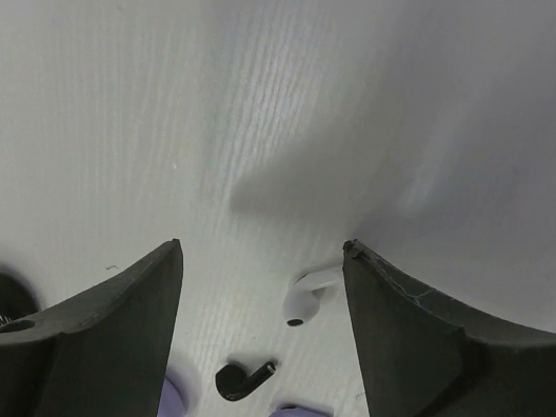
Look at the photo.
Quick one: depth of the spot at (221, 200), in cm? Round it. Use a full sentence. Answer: The photo places the spot at (221, 200) at a depth of 17 centimetres.
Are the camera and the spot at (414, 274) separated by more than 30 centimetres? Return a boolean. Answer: false
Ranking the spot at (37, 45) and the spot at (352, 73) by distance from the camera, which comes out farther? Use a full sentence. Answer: Of the spot at (37, 45) and the spot at (352, 73), the more distant from the viewpoint is the spot at (37, 45).
